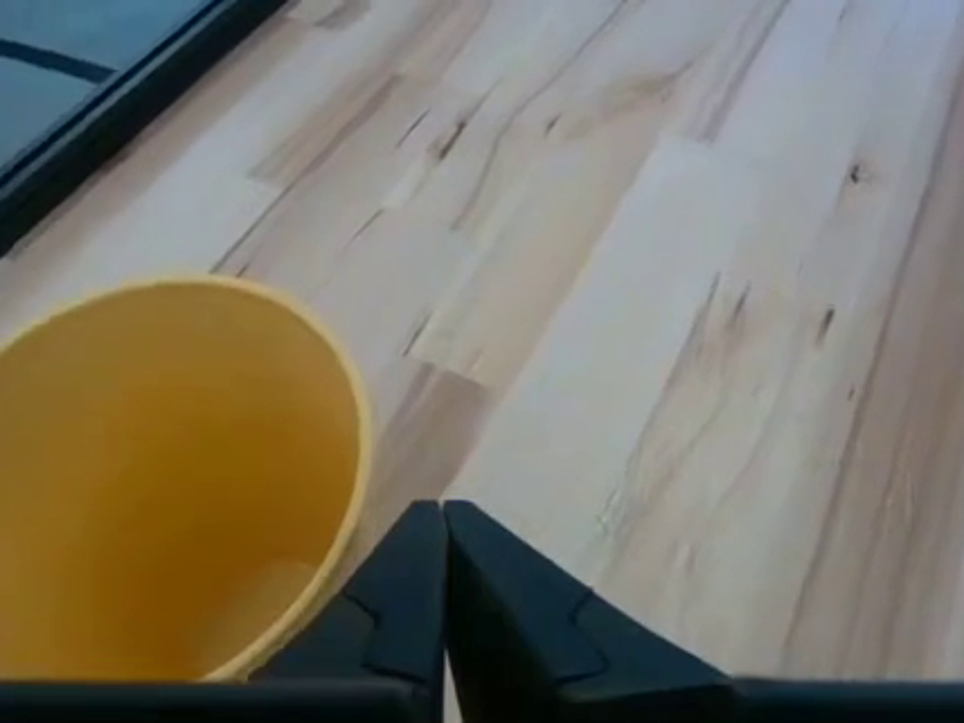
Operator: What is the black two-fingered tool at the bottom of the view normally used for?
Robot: Gripping and picking things up
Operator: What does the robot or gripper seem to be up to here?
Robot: Possibly handling a yellow cup
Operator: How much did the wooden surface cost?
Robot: I can't tell its price from a photo.
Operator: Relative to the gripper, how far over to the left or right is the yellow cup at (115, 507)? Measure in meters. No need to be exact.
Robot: left: 0.06
